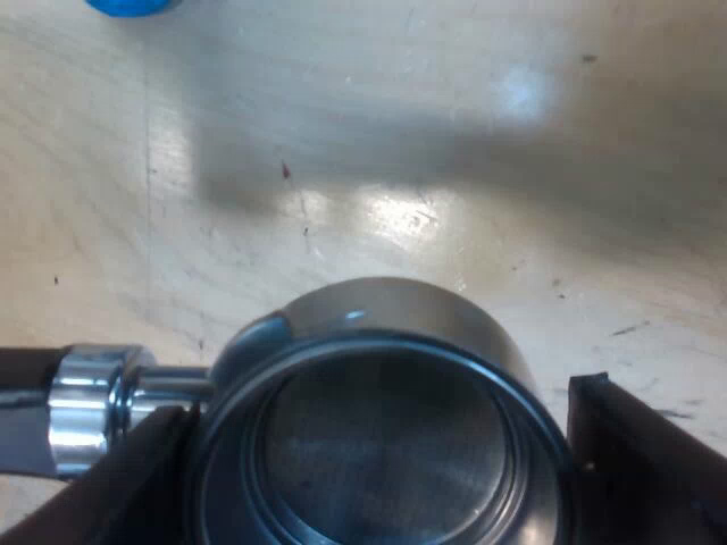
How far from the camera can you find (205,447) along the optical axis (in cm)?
9.7

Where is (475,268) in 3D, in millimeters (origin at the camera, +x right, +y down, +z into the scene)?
(34, -6, 230)

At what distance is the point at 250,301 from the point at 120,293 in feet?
0.19

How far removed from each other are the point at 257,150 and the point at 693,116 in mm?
137

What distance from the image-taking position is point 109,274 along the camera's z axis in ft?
0.91

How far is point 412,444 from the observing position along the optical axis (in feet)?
0.42

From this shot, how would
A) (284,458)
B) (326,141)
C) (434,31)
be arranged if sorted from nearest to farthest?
(284,458)
(434,31)
(326,141)

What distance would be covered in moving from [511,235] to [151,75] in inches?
5.35

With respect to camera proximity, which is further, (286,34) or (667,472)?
(286,34)

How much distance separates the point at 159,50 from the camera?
239 millimetres

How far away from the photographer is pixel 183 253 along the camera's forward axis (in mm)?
264

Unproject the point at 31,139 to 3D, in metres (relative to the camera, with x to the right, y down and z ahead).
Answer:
(-0.131, -0.056, 0.268)

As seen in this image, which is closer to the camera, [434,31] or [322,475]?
[322,475]

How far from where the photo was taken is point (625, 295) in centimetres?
21.8

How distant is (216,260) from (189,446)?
6.67 inches

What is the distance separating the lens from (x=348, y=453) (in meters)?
0.13

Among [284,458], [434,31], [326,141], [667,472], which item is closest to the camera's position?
[667,472]

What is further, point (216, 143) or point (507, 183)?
point (216, 143)

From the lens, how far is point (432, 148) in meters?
0.22

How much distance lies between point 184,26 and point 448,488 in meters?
0.18

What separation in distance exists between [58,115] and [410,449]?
20.5 centimetres

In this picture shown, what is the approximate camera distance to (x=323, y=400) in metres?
0.12

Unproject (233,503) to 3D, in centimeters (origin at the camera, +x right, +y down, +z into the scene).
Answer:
(-2.3, 3.6, 11.4)
